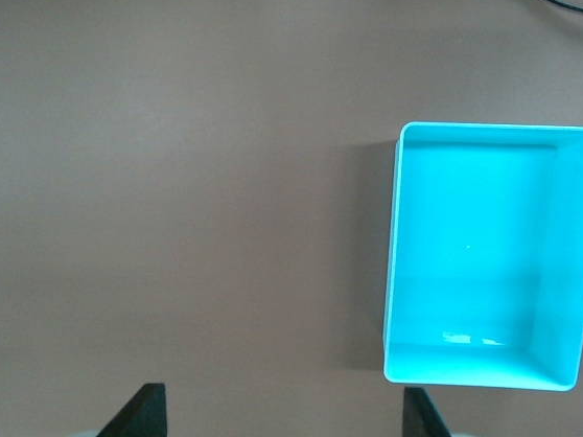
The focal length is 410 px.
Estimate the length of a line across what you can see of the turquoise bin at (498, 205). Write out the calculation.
Physical size ~ 32.0 cm
Edges: (489, 385), (506, 125)
Size in pixels = sqrt((506 - 489)**2 + (385 - 125)**2) = 261 px
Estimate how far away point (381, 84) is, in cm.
54.4
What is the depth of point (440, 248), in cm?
58.3
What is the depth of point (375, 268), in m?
0.59
